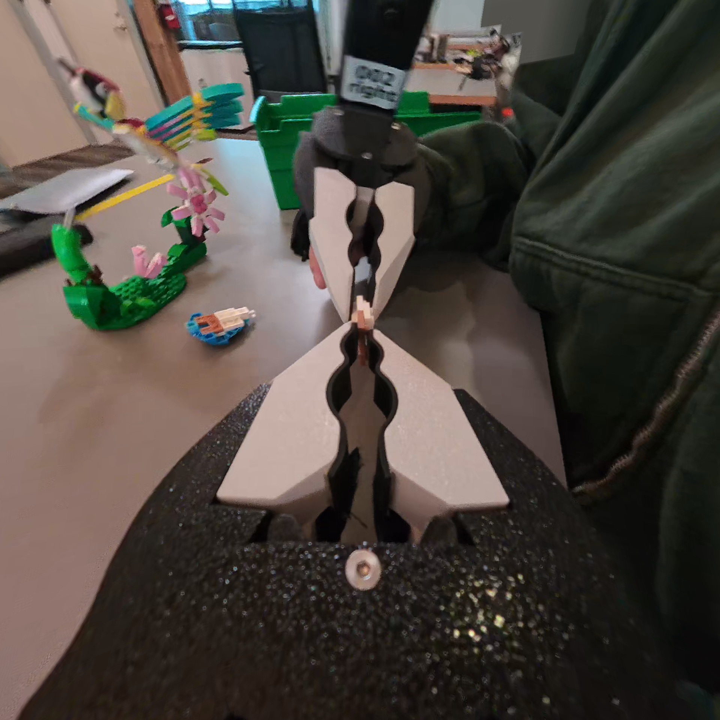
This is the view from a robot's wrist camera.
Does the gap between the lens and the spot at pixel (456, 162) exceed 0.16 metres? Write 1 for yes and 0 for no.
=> 1
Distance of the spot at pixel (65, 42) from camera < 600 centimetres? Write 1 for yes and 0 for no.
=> 1
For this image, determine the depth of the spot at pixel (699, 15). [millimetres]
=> 140
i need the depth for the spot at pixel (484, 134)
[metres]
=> 0.281
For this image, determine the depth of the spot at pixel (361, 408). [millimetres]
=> 204
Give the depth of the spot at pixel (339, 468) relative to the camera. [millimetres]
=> 71
